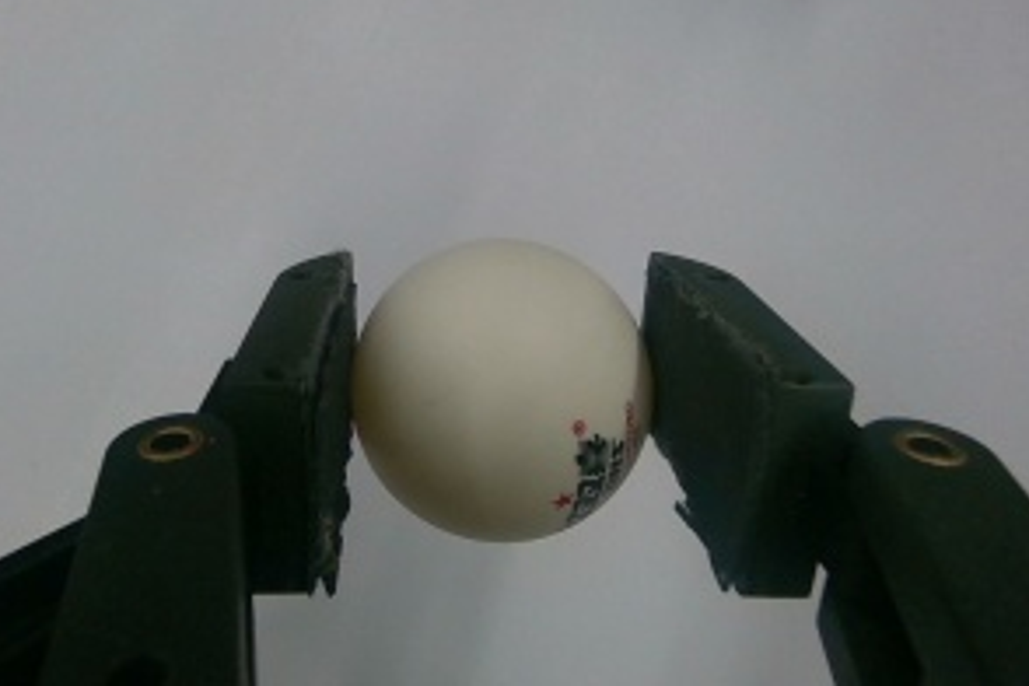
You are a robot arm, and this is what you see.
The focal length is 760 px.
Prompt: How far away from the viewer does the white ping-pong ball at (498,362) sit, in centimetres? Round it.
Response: 8 centimetres.

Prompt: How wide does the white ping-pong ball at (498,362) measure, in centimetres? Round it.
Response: 3 centimetres.

